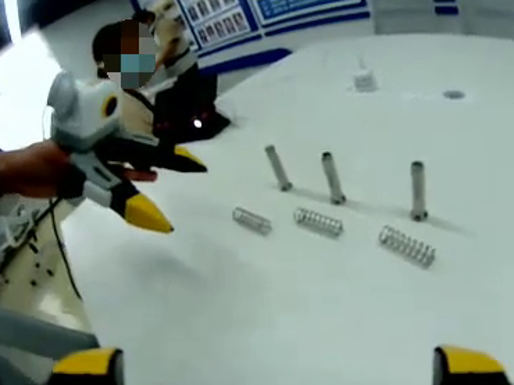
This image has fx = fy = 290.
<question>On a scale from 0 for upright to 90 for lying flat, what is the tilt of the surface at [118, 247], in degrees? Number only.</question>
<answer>90</answer>
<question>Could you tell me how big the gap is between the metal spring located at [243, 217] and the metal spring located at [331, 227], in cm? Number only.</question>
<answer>2.7</answer>
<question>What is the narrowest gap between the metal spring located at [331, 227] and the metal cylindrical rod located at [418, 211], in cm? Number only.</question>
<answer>6.6</answer>
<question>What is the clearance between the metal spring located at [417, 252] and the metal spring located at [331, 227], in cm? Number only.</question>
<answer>3.7</answer>
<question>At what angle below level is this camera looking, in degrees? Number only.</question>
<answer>32</answer>
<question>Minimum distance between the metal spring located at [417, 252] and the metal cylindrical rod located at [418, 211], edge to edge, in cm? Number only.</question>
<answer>2.8</answer>
